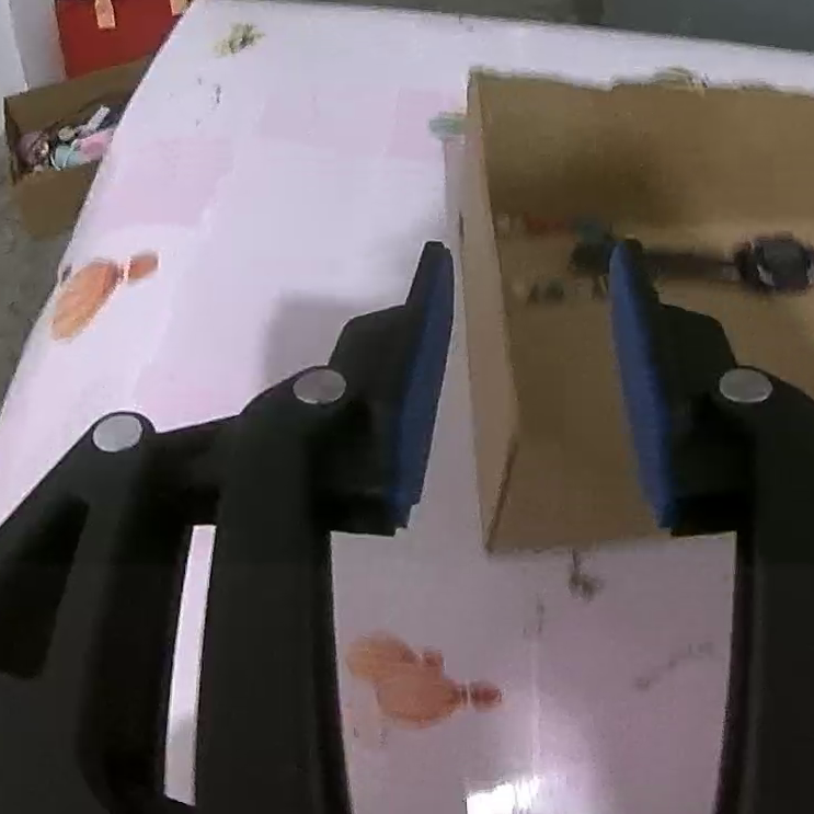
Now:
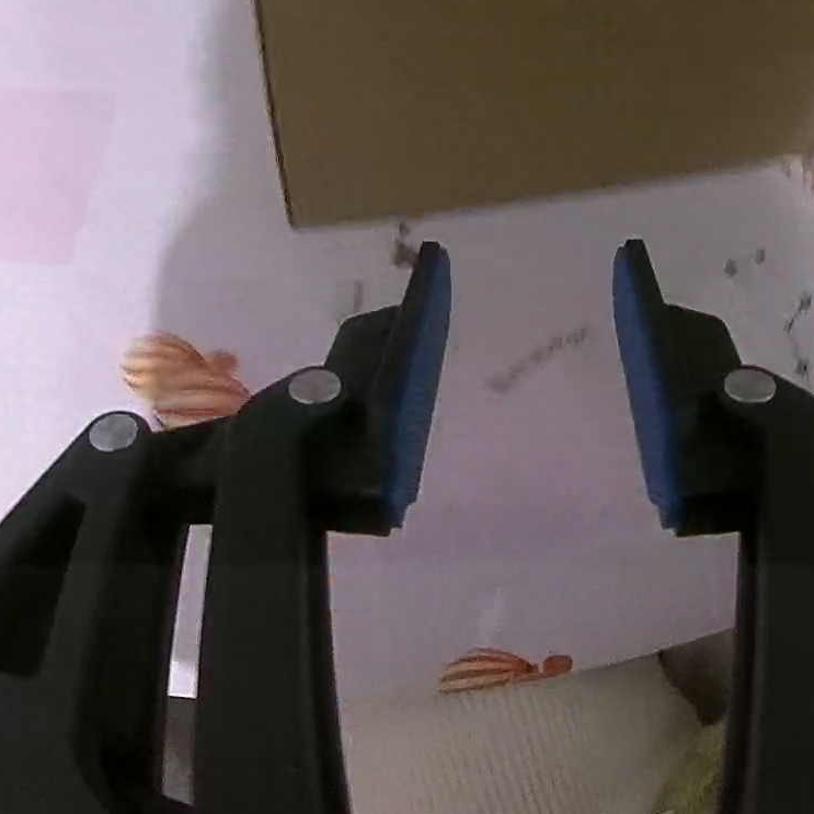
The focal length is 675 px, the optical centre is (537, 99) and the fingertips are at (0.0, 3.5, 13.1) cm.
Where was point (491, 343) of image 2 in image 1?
[640, 652]
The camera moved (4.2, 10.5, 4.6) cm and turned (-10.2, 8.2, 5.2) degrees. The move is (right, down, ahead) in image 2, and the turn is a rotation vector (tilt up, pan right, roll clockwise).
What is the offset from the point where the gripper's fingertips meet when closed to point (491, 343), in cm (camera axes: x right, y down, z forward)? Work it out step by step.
In image 1: (640, 652)
Lens distortion: too large to triangulate
Estimated depth ≈ 19.8 cm
Right of the camera ≈ -1.4 cm
Down from the camera ≈ 7.5 cm
From the fingertips = (right, down, depth) - fingertips = (-1.4, 7.5, 19.8) - (0.0, 3.5, 13.1) = (-1.4, 4.0, 6.7) cm
If I closed now, would that point be between the fingertips? no
